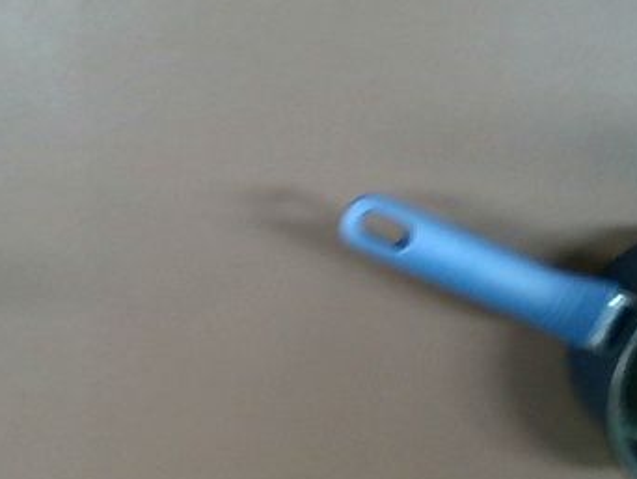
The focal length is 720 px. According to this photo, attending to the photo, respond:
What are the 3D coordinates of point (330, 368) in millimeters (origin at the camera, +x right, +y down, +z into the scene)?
(8, 88, 493)

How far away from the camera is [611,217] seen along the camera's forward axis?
0.476 metres

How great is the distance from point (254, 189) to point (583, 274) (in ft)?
0.729

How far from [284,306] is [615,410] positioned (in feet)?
0.688

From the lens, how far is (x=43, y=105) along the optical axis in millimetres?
449

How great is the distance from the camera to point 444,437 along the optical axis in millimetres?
507

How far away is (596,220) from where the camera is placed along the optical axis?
0.476m

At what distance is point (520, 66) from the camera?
0.454 metres

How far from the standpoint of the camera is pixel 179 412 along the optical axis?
49.7 centimetres

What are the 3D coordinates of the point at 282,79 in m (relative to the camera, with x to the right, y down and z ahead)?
(-0.023, -0.098, 0.451)

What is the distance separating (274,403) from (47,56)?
0.271 meters

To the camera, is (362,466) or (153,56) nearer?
(153,56)

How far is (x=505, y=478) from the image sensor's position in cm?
51.6

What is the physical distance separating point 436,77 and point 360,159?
0.067 m

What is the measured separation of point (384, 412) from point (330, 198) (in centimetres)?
15.6

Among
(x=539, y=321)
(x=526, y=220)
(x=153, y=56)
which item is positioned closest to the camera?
(x=539, y=321)

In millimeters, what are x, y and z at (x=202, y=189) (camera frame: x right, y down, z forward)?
(-75, -32, 463)

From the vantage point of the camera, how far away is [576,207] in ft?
1.554

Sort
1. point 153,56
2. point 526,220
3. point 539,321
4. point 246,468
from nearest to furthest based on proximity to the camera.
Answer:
point 539,321
point 153,56
point 526,220
point 246,468

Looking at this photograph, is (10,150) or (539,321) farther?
(10,150)

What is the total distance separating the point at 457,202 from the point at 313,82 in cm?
11.8

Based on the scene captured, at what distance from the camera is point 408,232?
376mm

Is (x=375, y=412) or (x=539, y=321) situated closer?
(x=539, y=321)
